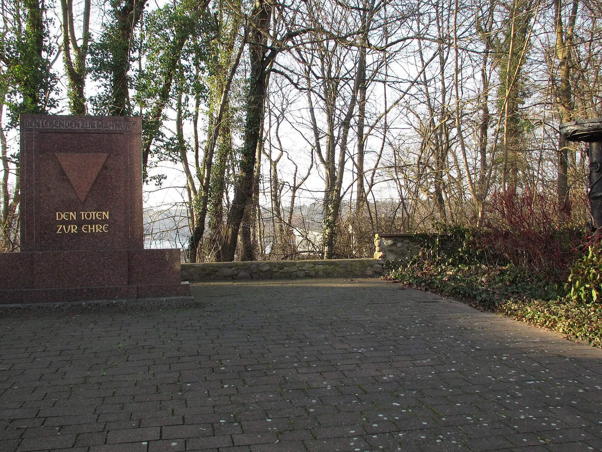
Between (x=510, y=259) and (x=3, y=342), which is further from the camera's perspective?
(x=510, y=259)

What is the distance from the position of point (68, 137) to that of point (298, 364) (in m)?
4.85

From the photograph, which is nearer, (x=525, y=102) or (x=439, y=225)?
(x=439, y=225)

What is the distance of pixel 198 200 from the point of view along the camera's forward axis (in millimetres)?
13033

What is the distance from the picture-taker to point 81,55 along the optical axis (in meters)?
11.6

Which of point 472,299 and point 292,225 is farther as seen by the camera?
point 292,225

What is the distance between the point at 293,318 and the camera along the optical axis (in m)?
6.47

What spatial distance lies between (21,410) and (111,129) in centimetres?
470

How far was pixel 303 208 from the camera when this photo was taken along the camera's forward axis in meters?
13.5

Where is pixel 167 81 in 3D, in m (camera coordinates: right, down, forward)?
(-3.06, -3.30, 11.43)

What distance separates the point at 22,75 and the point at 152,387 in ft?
30.3

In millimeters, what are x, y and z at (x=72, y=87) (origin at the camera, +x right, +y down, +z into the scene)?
(-5171, -3142, 11311)

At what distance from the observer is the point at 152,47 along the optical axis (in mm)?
11233

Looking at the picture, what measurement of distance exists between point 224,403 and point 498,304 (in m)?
4.88

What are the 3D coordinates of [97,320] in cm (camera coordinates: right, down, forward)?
(-253, 118, 629)

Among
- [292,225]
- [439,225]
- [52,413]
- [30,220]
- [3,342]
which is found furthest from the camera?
[292,225]

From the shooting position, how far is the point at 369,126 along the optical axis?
13.7m

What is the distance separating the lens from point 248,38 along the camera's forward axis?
1242cm

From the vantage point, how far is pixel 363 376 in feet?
13.7

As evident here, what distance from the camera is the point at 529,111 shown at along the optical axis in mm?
13827

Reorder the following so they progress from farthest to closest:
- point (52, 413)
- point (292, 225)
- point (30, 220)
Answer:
point (292, 225) → point (30, 220) → point (52, 413)

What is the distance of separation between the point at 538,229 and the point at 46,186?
7497mm

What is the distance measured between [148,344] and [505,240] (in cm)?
635
